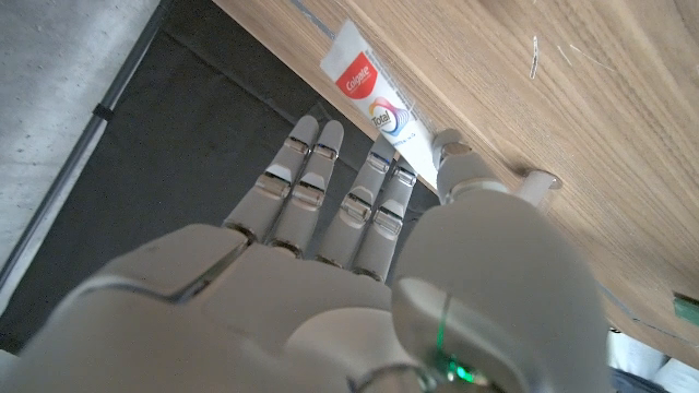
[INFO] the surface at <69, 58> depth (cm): 47.9
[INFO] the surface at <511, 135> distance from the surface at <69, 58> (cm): 79.6
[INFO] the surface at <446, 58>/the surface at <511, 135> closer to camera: surface at <446, 58>
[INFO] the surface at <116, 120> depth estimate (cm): 54.8
